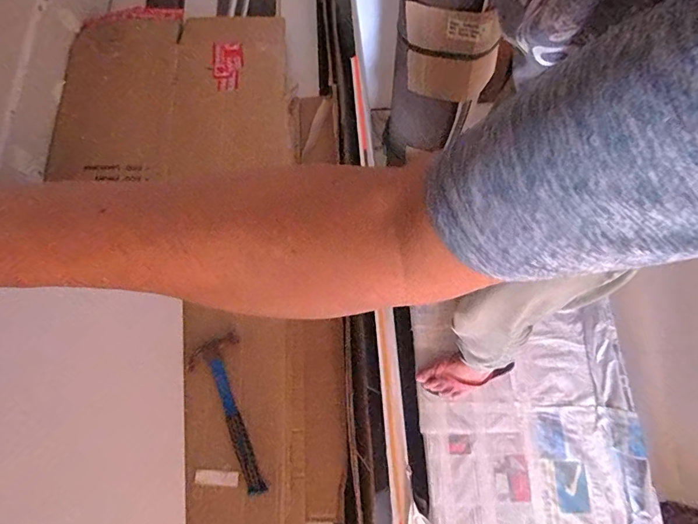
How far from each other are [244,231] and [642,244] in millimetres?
165

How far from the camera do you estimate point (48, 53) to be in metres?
1.010

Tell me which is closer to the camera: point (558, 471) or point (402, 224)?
point (402, 224)

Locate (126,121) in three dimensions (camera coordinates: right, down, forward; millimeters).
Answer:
(-509, -321, 975)

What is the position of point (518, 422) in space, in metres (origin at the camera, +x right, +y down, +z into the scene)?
(0.454, 0.431, 1.146)

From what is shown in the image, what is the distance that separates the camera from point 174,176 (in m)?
0.941

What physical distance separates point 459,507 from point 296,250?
1.121 metres

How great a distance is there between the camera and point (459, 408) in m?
1.157

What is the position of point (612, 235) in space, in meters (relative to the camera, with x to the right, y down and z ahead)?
(0.094, -0.009, 0.152)

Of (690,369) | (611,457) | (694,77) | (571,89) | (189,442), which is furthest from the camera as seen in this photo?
(690,369)

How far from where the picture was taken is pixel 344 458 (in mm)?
778

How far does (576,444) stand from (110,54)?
1.514 m

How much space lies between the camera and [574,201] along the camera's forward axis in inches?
5.79

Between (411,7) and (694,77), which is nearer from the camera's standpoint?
(694,77)

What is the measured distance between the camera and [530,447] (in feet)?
3.684

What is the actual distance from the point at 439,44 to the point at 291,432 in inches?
36.28

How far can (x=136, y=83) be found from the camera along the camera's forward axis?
1001 mm

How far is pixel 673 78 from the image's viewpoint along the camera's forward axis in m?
0.117

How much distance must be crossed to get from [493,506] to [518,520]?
67 mm

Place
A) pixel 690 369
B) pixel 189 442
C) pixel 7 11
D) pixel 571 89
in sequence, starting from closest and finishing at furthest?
pixel 571 89
pixel 189 442
pixel 7 11
pixel 690 369

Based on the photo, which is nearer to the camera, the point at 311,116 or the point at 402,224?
the point at 402,224

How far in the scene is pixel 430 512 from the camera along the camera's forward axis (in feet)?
3.559

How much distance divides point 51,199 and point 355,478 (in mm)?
684
